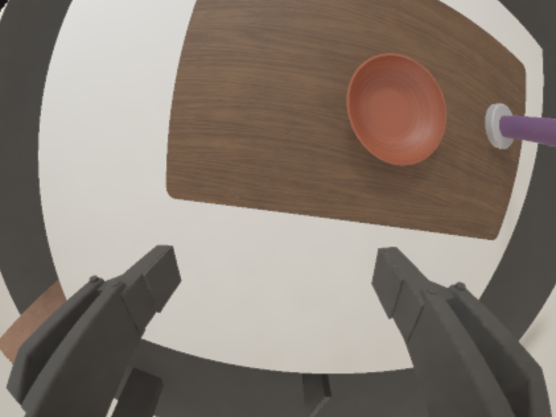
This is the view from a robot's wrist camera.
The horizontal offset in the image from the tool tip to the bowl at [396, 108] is 163 millimeters to the right.
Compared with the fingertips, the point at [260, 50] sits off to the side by 33 millimeters to the left.
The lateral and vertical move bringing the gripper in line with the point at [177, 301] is 220 millimeters to the left and 221 millimeters down.
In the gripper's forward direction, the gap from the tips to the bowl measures 217 millimeters.
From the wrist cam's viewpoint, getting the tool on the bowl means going up.
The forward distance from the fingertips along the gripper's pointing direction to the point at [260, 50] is 213 millimeters.
